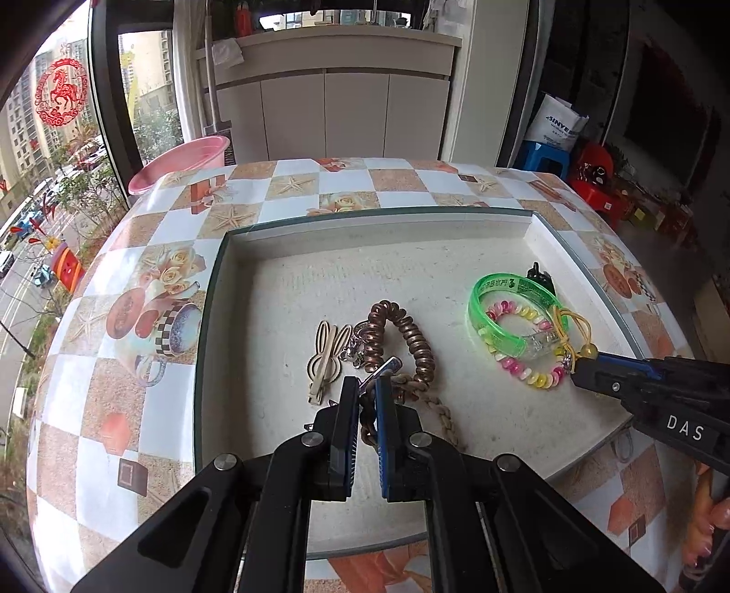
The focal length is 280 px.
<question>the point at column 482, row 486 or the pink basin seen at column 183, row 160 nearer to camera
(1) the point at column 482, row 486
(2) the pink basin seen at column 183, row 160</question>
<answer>(1)</answer>
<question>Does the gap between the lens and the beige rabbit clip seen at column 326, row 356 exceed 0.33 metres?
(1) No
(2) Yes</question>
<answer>(1)</answer>
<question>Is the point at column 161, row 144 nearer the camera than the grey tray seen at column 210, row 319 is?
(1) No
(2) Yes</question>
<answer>(1)</answer>
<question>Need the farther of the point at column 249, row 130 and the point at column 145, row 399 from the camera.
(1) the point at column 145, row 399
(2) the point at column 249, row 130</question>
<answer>(2)</answer>
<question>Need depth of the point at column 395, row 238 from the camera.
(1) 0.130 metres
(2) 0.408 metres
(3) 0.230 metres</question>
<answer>(3)</answer>
